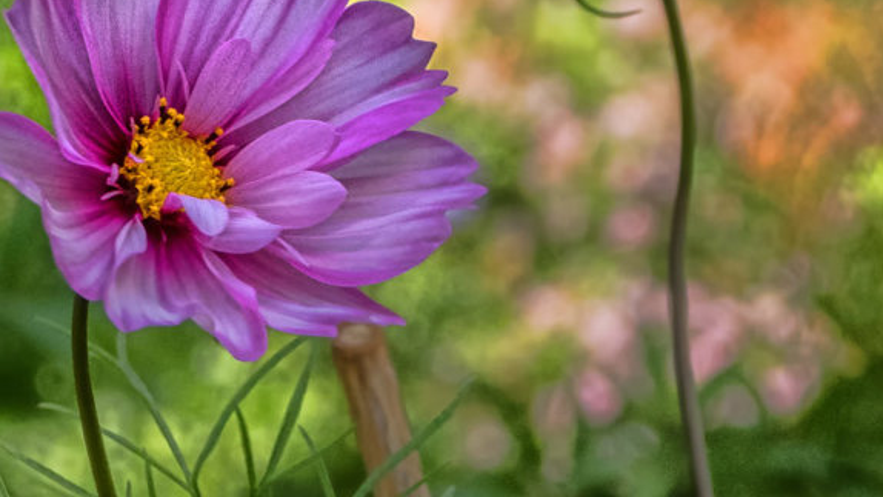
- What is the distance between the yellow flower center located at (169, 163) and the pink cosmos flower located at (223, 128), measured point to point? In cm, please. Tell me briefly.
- 1.3 centimeters
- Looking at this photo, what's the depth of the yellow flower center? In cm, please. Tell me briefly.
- Estimated at 33.0 centimeters.
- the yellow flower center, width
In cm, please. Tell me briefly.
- Around 1.5 centimeters across.
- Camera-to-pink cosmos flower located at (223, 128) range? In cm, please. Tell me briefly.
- Close to 34.0 centimeters.
